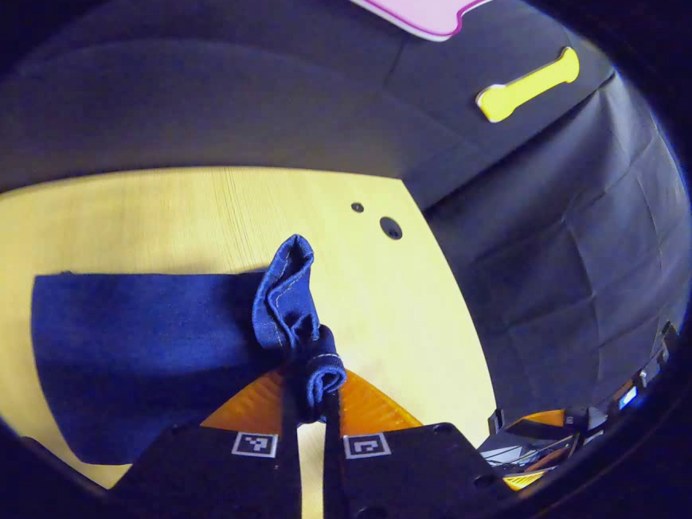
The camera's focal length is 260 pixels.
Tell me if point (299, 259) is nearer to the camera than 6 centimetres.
no
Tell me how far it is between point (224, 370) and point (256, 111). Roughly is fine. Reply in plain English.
The distance of point (224, 370) from point (256, 111) is about 26 centimetres.
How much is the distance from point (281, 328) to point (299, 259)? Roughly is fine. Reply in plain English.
Point (281, 328) and point (299, 259) are 5 centimetres apart.
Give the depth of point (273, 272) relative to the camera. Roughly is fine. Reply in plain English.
Along the camera's viewing axis, point (273, 272) is 13 centimetres out.
